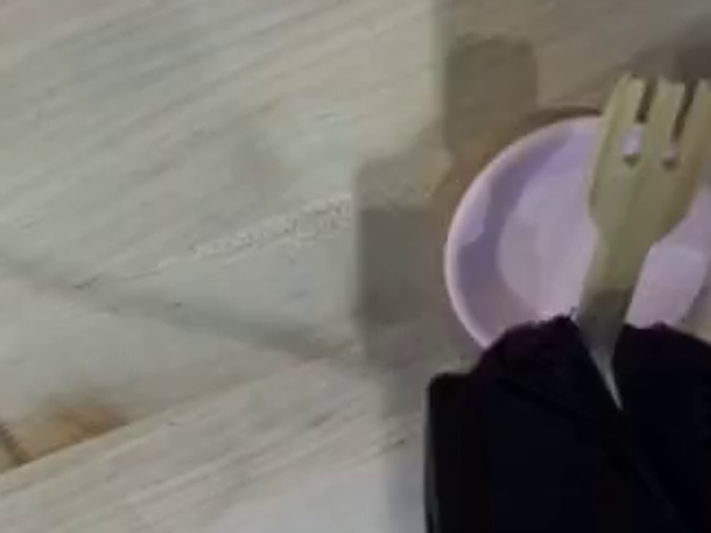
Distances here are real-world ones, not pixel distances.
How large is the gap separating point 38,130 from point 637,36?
16.0cm

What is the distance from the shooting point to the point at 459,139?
221mm

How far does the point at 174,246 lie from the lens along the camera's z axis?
23.0 centimetres

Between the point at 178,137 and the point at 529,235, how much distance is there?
10.1 cm

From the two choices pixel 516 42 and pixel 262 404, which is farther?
pixel 262 404

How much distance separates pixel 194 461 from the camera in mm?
261

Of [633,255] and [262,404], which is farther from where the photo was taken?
[262,404]

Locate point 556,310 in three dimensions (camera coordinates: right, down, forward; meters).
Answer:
(0.061, 0.013, 0.239)

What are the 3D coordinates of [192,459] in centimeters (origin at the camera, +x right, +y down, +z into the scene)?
(-5.2, 6.2, 26.1)

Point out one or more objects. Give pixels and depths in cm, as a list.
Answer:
- small pale wooden fork (641, 178): 18.2 cm
- small round pink plate (536, 242): 22.9 cm

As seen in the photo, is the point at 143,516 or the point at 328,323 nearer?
the point at 328,323

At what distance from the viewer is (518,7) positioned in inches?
8.14

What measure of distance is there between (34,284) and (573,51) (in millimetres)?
162

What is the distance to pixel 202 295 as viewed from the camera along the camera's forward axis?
236mm

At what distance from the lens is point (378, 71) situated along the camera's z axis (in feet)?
0.695

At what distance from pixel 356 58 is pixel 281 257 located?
6.0 centimetres

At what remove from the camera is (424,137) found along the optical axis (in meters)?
0.220

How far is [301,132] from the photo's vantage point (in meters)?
0.218
